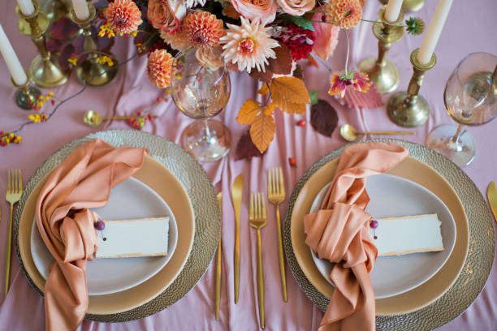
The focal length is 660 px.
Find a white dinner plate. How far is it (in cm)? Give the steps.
Location: (120, 268)
Edge pixels: (44, 277), (167, 206)
Span in the image = sqrt((167 - 44)^2 + (277 - 206)^2) = 142 px
True span: about 21.8 cm
Distance from the camera = focal length * true span / span in the image = 660 * 21.8 / 142 = 101.3 cm
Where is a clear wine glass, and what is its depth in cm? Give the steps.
Location: (202, 101)
Edge pixels: (196, 49), (209, 160)
Span in the image = sqrt((209 - 196)^2 + (160 - 49)^2) = 112 px
True span: about 17.6 cm
Distance from the camera = focal length * true span / span in the image = 660 * 17.6 / 112 = 103.7 cm
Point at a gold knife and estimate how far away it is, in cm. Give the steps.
Location: (236, 206)
Edge pixels: (236, 302), (238, 175)
Span in the image = sqrt((238 - 236)^2 + (302 - 175)^2) = 127 px
True span: about 21.2 cm
Distance from the camera = focal length * true span / span in the image = 660 * 21.2 / 127 = 110.2 cm
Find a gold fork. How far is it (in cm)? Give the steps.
Location: (258, 225)
Edge pixels: (257, 194), (263, 327)
Span in the image = sqrt((263 - 257)^2 + (327 - 194)^2) = 133 px
True span: about 21.8 cm
Distance from the camera = focal length * true span / span in the image = 660 * 21.8 / 133 = 108.2 cm
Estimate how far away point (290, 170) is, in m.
1.127
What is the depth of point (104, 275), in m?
1.003
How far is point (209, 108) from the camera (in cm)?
103.2
